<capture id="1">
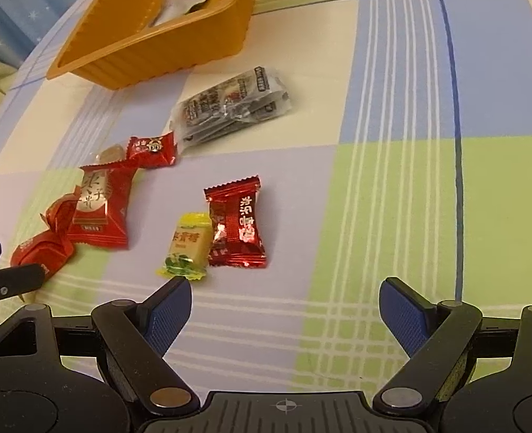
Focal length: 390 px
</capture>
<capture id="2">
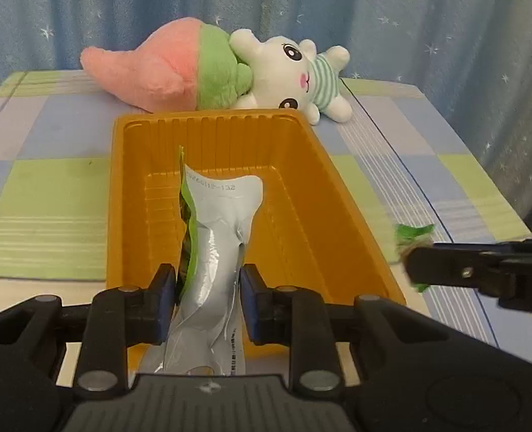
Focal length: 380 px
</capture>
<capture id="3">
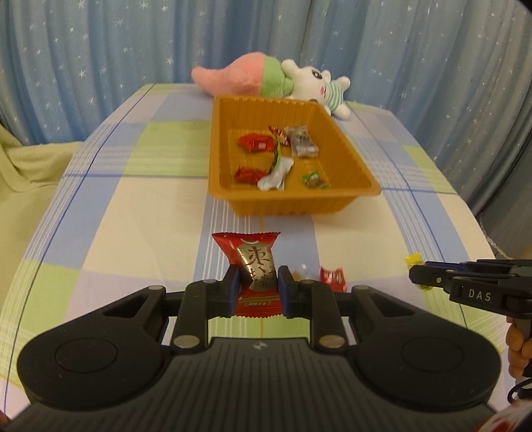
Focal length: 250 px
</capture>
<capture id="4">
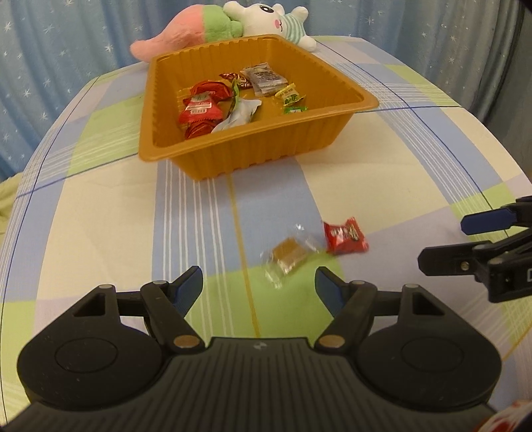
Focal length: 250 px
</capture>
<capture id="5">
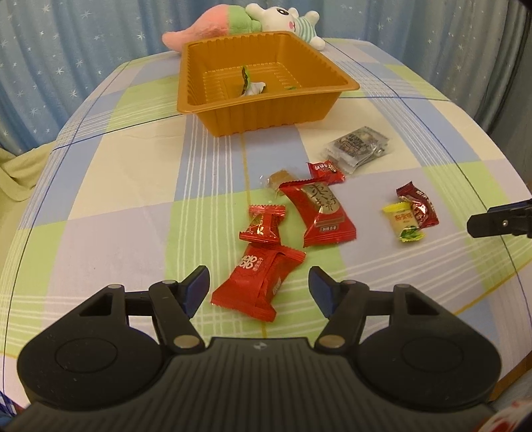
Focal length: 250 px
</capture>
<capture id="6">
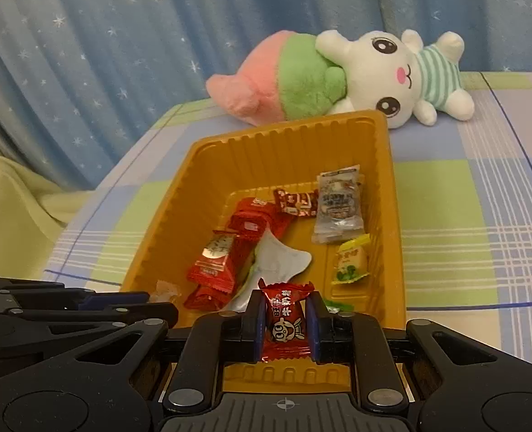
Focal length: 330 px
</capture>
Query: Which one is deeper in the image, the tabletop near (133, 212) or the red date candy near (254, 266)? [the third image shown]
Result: In terms of distance to the camera, between the red date candy near (254, 266) and the tabletop near (133, 212) the larger belongs to the tabletop.
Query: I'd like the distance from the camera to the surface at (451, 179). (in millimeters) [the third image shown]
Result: The range from the camera to the surface at (451, 179) is 1049mm.
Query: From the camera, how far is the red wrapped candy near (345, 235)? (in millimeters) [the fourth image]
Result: From the look of it, the red wrapped candy near (345, 235) is 177mm from the camera.
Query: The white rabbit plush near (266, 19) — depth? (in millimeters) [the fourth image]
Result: The estimated depth of the white rabbit plush near (266, 19) from the camera is 371mm.
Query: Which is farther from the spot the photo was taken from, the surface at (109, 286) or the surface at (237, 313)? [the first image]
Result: For the surface at (109, 286) versus the surface at (237, 313), the deeper object is the surface at (109, 286).
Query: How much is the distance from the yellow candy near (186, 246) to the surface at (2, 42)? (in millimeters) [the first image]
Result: Going straight from the yellow candy near (186, 246) to the surface at (2, 42) covers 1411mm.
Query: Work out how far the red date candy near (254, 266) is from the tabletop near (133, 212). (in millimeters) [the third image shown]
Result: distance from the red date candy near (254, 266) to the tabletop near (133, 212) is roughly 240mm
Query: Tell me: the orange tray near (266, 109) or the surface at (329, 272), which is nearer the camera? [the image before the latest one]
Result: Comparing the orange tray near (266, 109) with the surface at (329, 272), the nearer to the camera is the surface at (329, 272).
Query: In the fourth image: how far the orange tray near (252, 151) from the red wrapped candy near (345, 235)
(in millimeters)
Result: The segment joining the orange tray near (252, 151) and the red wrapped candy near (345, 235) has a length of 108mm.
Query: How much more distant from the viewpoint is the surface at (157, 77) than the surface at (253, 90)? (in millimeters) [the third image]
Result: The depth gap between the surface at (253, 90) and the farther surface at (157, 77) is 198mm.
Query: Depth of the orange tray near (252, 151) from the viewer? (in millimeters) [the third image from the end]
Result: Measured from the camera, the orange tray near (252, 151) is 217mm away.
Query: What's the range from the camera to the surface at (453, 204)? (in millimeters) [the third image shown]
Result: The photo places the surface at (453, 204) at a depth of 405mm.
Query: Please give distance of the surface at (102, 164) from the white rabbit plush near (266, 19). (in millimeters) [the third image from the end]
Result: Measured in 3D, the distance from the surface at (102, 164) to the white rabbit plush near (266, 19) is 385mm.
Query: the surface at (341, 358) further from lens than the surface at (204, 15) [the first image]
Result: Nope.
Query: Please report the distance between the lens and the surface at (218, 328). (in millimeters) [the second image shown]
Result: Relative to the camera, the surface at (218, 328) sits at a depth of 140mm.
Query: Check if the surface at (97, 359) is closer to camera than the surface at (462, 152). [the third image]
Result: Yep.
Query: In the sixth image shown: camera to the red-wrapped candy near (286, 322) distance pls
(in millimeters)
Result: The estimated depth of the red-wrapped candy near (286, 322) from the camera is 126mm.
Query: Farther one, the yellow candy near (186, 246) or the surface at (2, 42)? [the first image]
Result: Given the yellow candy near (186, 246) and the surface at (2, 42), the farther one from the lens is the surface at (2, 42).
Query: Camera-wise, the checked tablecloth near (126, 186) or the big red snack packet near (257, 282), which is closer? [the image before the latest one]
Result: The nearer to the camera, of the checked tablecloth near (126, 186) and the big red snack packet near (257, 282), is the big red snack packet.
